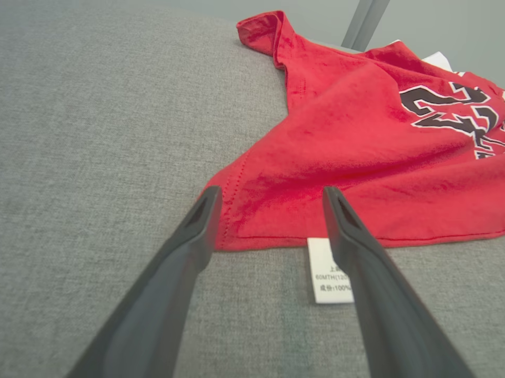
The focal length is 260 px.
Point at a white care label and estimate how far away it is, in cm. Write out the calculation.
Position in the image: (333, 292)
Edge pixels: (323, 238), (335, 303)
Span in pixels = sqrt((335 - 323)^2 + (303 - 238)^2) = 66 px
True span: about 3.2 cm
Depth = focal length * true span / span in pixels = 260 * 3.2 / 66 = 12.6 cm
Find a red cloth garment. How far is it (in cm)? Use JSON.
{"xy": [456, 167], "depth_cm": 18.2}
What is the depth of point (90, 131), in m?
0.152
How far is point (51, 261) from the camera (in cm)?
10.7
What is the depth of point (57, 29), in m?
0.224
